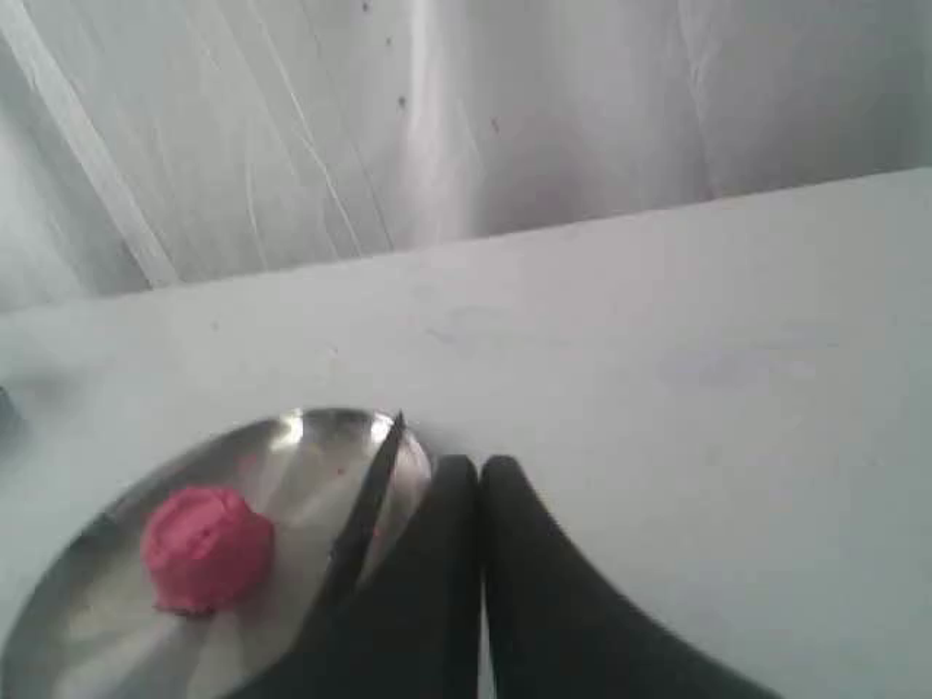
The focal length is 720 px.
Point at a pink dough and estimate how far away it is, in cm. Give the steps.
Pixel: (206, 548)
Edge pixels: (207, 485), (207, 615)
Size in the image = 615 - 485 = 130 px
Real size ≈ 7.9 cm
Distance = focal length × real size / size in the image = 720 × 7.9 / 130 = 43.8 cm
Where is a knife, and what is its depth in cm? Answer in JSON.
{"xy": [367, 507], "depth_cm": 46.0}
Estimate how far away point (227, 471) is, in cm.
54.0
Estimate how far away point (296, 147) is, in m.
0.886
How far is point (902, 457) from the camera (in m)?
0.372
